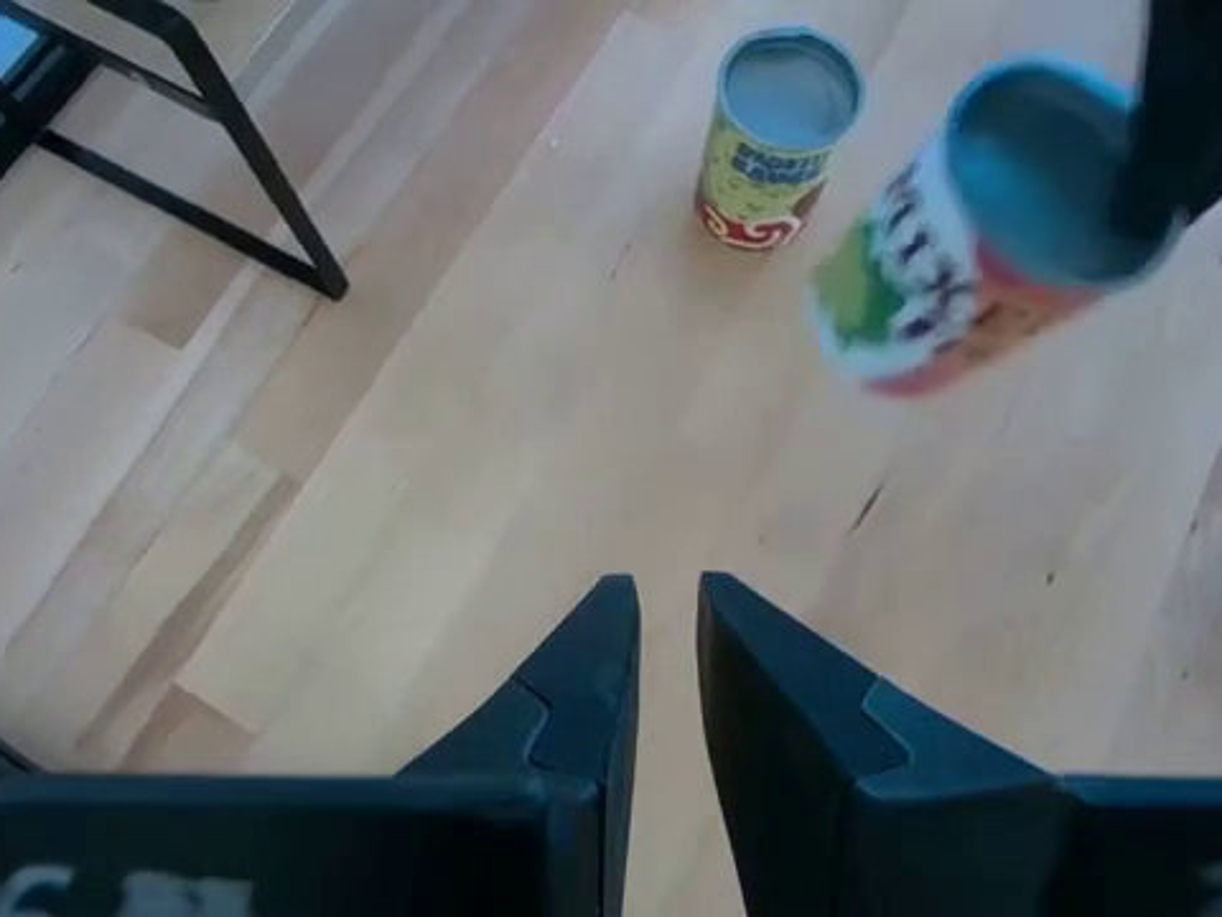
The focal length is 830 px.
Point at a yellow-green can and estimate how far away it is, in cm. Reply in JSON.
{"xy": [787, 77], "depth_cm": 36.0}
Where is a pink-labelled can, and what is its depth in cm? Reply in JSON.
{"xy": [986, 250], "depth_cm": 20.1}
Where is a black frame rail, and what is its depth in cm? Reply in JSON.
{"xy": [199, 100], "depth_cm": 28.0}
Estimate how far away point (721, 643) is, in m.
0.09
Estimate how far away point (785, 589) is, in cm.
38.0
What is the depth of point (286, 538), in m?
0.39
